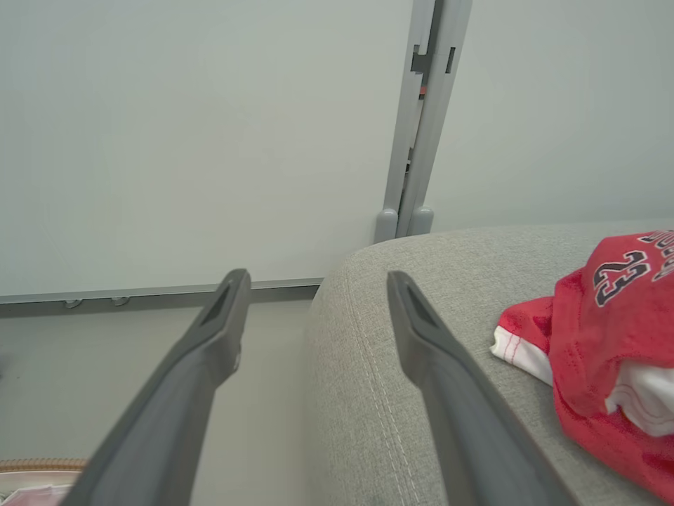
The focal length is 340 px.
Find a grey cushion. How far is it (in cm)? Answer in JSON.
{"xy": [482, 269], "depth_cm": 30.0}
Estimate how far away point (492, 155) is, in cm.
58.4
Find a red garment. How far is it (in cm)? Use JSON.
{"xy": [653, 308], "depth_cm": 14.1}
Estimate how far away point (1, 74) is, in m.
0.440
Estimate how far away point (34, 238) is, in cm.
58.9
